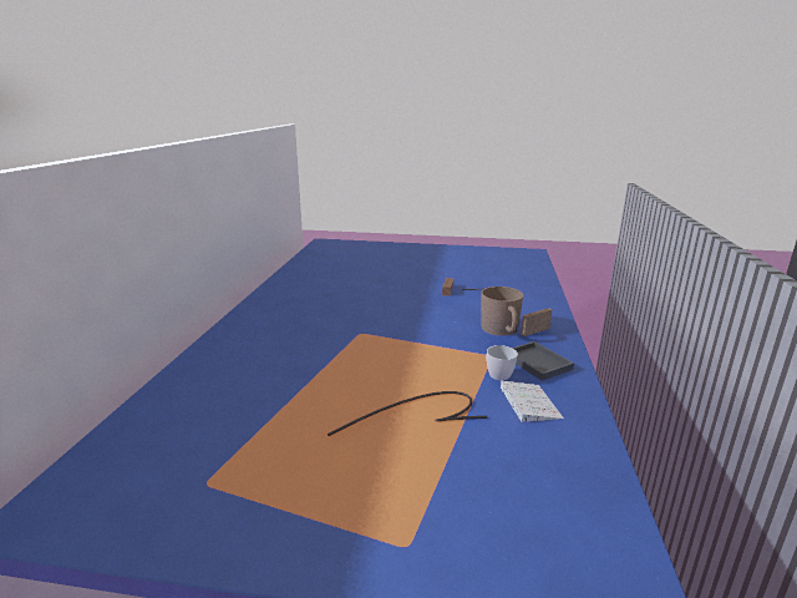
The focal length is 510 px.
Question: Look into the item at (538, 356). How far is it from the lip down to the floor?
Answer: Around 0.9 cm.

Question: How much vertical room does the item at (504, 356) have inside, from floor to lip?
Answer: Around 3.7 cm.

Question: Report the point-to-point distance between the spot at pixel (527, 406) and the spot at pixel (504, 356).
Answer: Around 13.3 cm.

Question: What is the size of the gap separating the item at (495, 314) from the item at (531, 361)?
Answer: Around 3.8 cm.

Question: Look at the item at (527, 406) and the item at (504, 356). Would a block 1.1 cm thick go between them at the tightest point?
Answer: Yes.

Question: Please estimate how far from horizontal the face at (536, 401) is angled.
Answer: Around 12°.

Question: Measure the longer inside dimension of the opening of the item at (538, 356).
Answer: Around 9.1 cm.

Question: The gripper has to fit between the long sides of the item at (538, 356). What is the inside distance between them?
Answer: Around 6.7 cm.

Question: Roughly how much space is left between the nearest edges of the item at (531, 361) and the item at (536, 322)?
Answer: Around 4.7 cm.

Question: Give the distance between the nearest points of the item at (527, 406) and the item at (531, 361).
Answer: Around 1.7 cm.

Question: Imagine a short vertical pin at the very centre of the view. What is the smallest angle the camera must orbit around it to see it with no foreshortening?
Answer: Around 22°.

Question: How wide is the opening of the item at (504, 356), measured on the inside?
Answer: Around 4.9 cm.

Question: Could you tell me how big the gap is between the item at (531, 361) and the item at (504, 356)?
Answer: Around 2.8 cm.

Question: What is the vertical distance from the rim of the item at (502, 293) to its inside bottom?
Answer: Around 7.4 cm.

